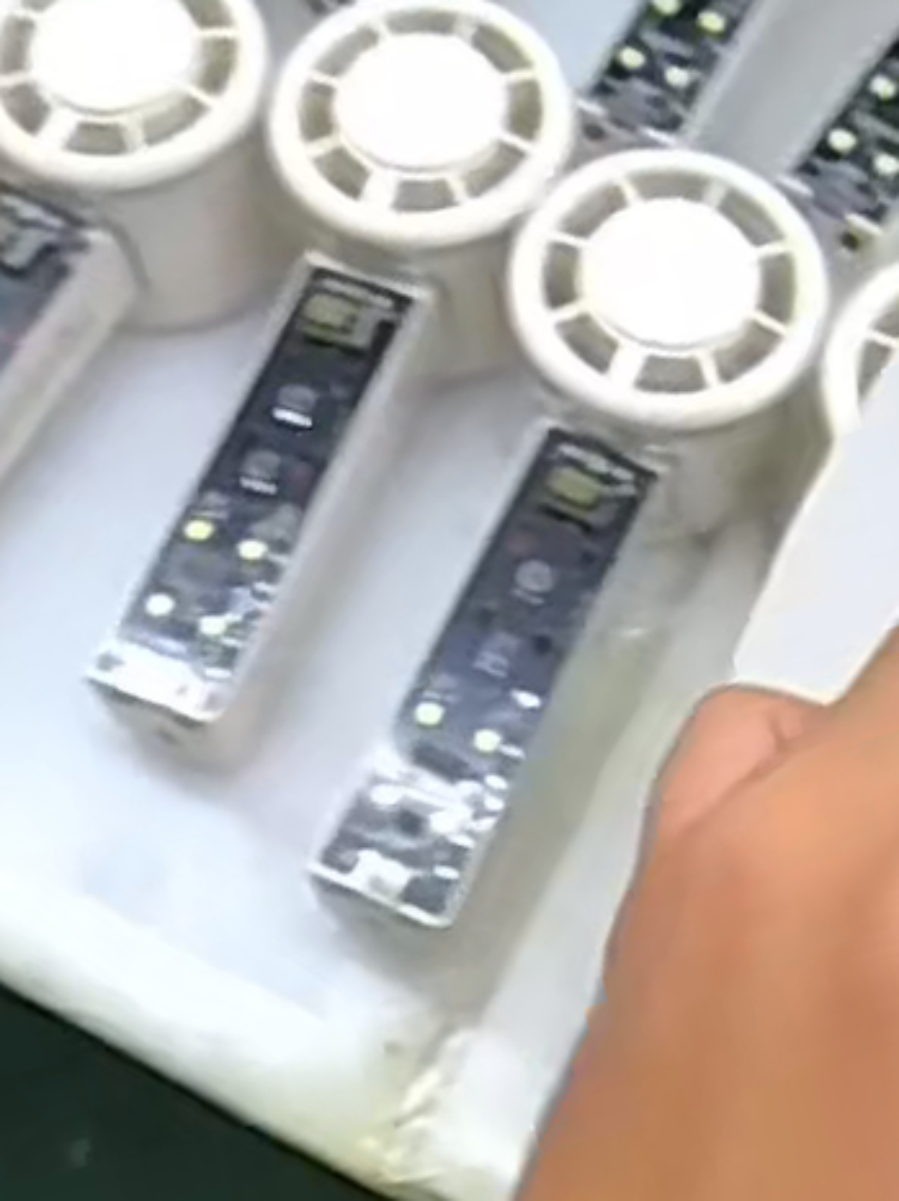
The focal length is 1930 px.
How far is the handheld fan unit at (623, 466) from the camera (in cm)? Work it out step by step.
Endpoints: (739, 164), (343, 897)
Real size ~ 15.3 cm
Size in pixels = sqrt((739 - 343)**2 + (897 - 164)**2) = 833 px
Distance = focal length * real size / size in pixels = 1930 * 15.3 / 833 = 35.4 cm
